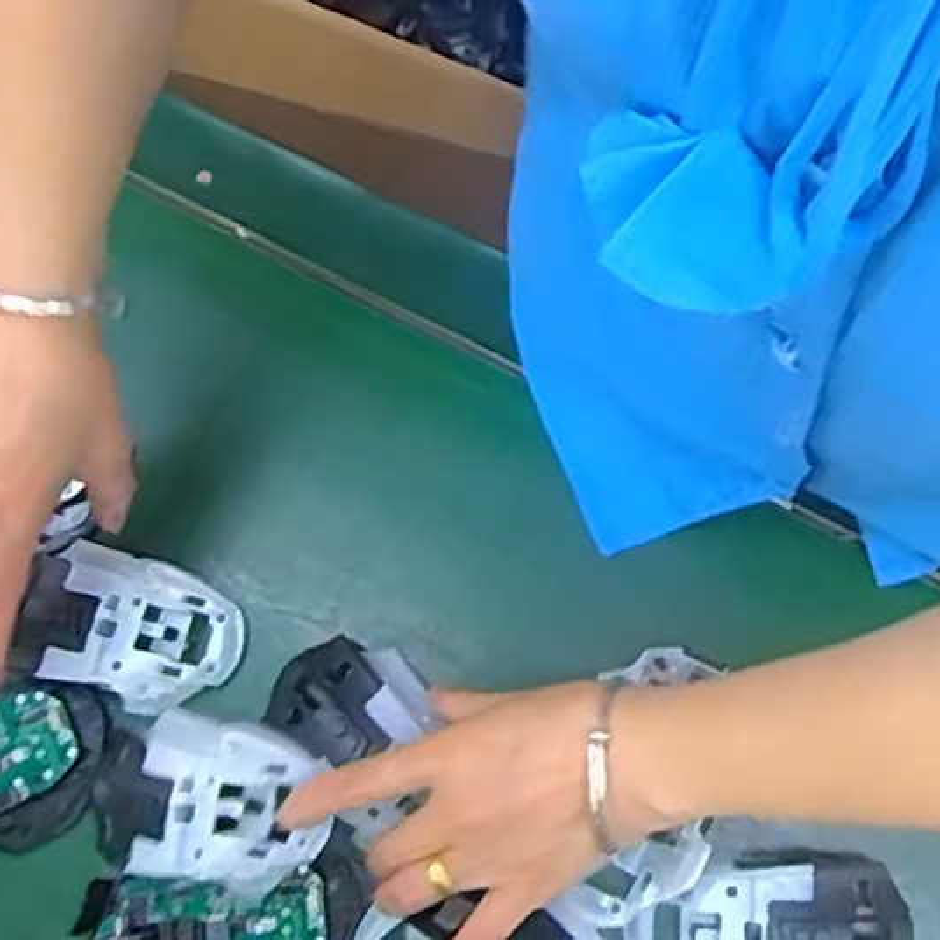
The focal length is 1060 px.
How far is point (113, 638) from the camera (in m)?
0.462
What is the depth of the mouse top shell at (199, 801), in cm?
45.3
